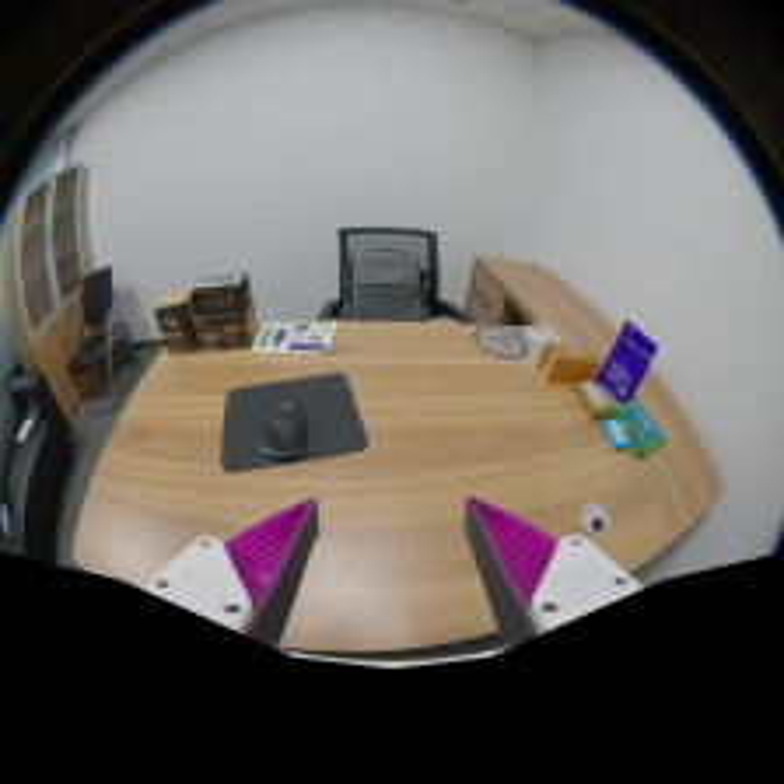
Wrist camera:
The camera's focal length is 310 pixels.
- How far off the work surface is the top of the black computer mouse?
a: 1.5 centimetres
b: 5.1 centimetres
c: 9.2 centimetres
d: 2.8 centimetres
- b
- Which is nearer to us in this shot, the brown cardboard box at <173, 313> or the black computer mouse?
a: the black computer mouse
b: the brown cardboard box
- a
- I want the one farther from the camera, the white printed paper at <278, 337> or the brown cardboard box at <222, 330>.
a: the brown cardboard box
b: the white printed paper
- b
